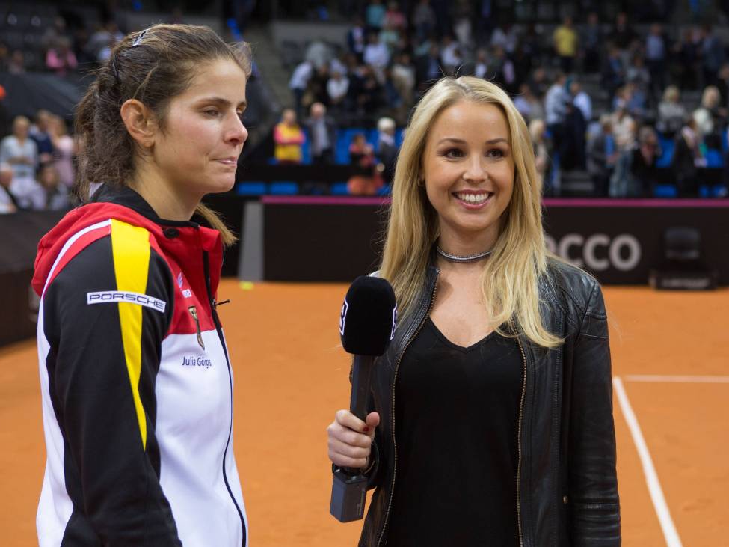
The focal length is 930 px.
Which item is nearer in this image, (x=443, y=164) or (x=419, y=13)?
(x=443, y=164)

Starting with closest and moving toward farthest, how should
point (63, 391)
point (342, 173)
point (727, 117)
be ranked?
point (63, 391) < point (342, 173) < point (727, 117)

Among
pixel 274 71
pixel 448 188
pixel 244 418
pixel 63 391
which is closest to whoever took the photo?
pixel 63 391

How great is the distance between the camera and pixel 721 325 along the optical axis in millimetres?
11875

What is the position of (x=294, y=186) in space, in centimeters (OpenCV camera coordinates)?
(-137, -168, 1798)

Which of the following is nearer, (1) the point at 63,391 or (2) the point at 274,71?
(1) the point at 63,391

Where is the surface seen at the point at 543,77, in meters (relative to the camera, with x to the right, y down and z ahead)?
(4.21, -4.62, 21.78)

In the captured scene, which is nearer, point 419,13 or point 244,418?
point 244,418

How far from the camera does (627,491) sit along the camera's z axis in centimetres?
594

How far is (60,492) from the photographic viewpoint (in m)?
1.94

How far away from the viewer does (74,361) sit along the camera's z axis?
5.82ft

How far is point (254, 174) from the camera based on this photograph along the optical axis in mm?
17906

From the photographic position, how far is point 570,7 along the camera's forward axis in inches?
1111

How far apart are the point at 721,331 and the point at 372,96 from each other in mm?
11518

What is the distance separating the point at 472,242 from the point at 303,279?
12940 millimetres

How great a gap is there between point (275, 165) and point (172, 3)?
12223 mm

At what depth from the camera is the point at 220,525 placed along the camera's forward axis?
207cm

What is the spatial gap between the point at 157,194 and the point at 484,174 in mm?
969

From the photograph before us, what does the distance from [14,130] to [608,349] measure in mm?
14445

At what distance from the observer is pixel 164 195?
2.11 meters

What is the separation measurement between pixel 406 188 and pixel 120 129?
3.29ft

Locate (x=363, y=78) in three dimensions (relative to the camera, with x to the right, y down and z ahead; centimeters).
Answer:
(-3, -446, 2122)

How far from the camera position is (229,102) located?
213cm
